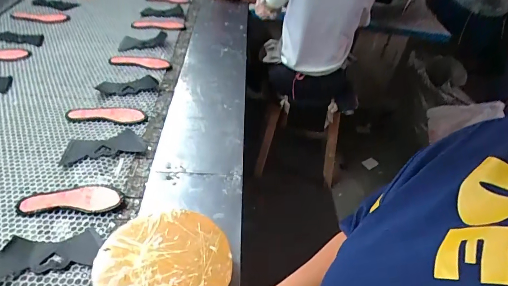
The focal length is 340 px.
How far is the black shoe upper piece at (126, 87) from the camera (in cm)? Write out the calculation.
Endpoints: (98, 90), (158, 81)
Real size ≈ 21.6 cm
Apparent size = √((158 − 98)² + (90 − 81)²) = 61 px
Depth = focal length × real size / apparent size = 340 × 21.6 / 61 = 120.4 cm
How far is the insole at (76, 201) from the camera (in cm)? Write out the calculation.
Endpoints: (18, 201), (123, 198)
Real size ≈ 25.2 cm
Apparent size = √((123 − 18)² + (201 − 198)²) = 105 px
Depth = focal length × real size / apparent size = 340 × 25.2 / 105 = 81.6 cm
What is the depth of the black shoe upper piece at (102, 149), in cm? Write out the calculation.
Endpoints: (60, 160), (147, 145)
Real size ≈ 25.0 cm
Apparent size = √((147 − 60)² + (160 − 145)²) = 88 px
Depth = focal length × real size / apparent size = 340 × 25.0 / 88 = 96.6 cm
